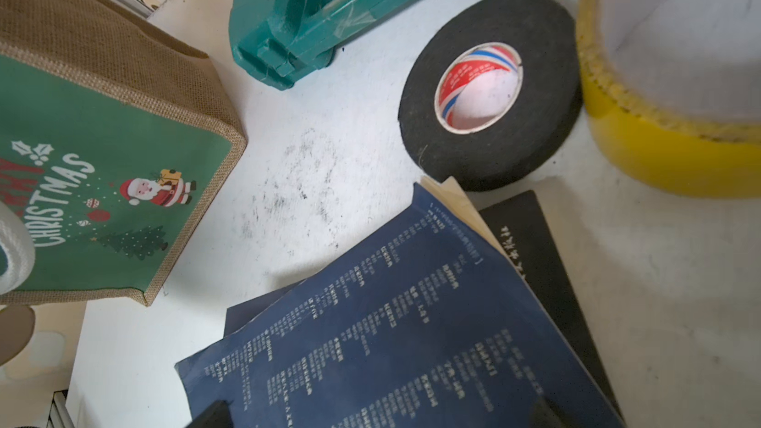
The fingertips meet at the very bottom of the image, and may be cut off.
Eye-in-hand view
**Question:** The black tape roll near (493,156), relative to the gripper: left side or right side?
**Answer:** right

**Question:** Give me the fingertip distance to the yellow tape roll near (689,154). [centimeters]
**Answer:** approximately 12.0 cm

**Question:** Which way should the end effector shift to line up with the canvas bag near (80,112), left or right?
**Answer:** left

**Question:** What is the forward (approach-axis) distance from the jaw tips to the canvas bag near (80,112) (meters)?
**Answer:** approximately 0.181 m

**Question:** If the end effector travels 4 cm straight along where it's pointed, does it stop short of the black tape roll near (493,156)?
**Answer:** yes

